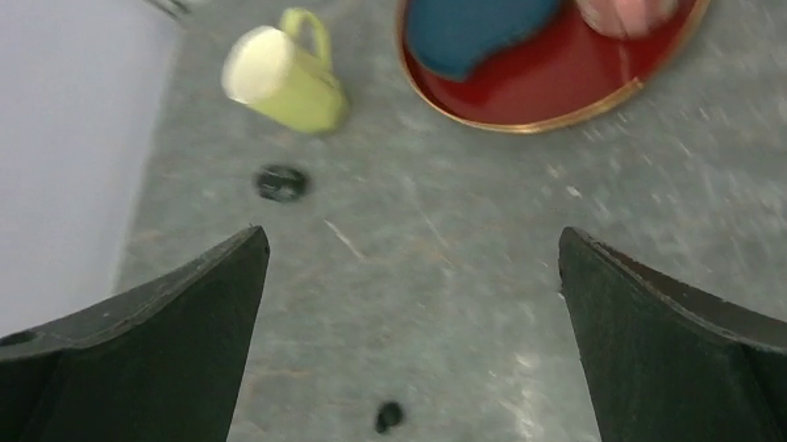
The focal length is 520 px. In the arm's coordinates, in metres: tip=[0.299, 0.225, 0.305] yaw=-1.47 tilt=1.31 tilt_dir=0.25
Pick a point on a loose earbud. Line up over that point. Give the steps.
Loose earbud: pixel (387, 417)
Going straight down, the gripper lands at: (603, 327)
Gap right in the image ≈ -0.183 m
Gap up in the image ≈ -0.065 m
Image right, in the arm's axes = (cos(yaw), sin(yaw)) = (cos(-1.47), sin(-1.47)) = (0.101, -0.995)
Image up, in the arm's axes = (-sin(yaw), cos(yaw)) = (0.995, 0.101)
Move = gap right × image right + gap up × image up = -0.183 × (0.101, -0.995) + (-0.065) × (0.995, 0.101) = (-0.083, 0.176) m
New position = tip + move = (0.299, 0.225) + (-0.083, 0.176) = (0.216, 0.401) m
Length of the move = √((-0.083)² + 0.176²) = 0.195 m
Lined up before the move (within 0.02 m)? 0.195 ≥ 0.02, so no
